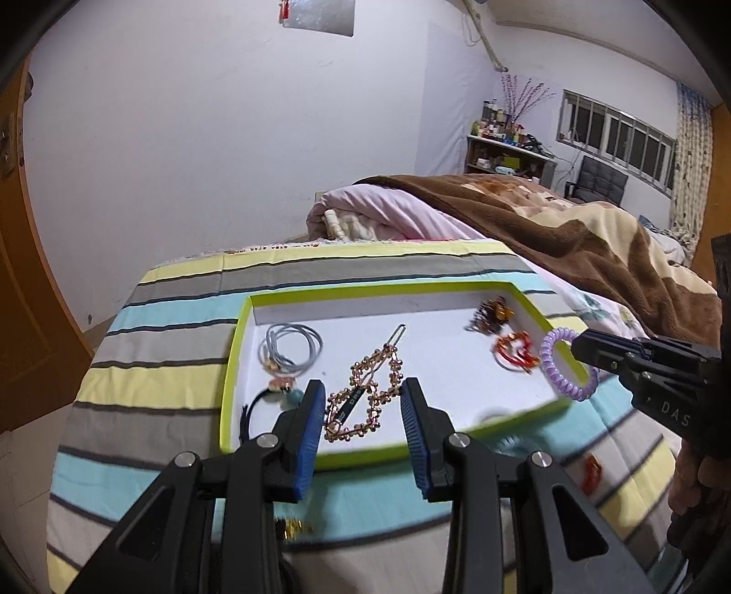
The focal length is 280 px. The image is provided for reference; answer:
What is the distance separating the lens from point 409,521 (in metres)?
0.132

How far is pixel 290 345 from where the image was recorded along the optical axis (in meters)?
0.237

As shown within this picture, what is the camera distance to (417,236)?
561 mm

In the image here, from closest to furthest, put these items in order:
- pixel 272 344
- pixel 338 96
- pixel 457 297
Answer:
pixel 272 344 → pixel 457 297 → pixel 338 96

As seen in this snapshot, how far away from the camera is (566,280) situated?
491mm

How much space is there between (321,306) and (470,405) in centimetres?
15.7

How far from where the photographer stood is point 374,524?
0.131 meters

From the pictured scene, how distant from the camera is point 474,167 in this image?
1.981 m

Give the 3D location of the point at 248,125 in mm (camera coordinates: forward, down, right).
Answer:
(915, -789, -472)

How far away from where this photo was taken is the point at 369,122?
1280 millimetres

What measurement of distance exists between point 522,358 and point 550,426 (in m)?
0.072

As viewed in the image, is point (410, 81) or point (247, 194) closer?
point (247, 194)

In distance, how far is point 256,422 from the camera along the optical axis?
0.580 feet

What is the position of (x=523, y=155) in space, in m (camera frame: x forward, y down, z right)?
(1.781, -1.325, 1.349)

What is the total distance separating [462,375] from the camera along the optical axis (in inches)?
8.72

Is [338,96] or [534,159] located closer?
[338,96]

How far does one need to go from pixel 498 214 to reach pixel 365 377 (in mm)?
641

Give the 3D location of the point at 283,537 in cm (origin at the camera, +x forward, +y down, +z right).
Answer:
(11.7, 12.6, -4.4)

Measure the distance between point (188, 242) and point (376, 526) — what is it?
1252 millimetres

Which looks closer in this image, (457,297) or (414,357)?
(414,357)

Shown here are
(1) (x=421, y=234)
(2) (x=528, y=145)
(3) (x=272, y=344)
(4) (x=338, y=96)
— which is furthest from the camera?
(2) (x=528, y=145)

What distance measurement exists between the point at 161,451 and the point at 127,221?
1109mm

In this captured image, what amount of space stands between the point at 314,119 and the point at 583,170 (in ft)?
6.861
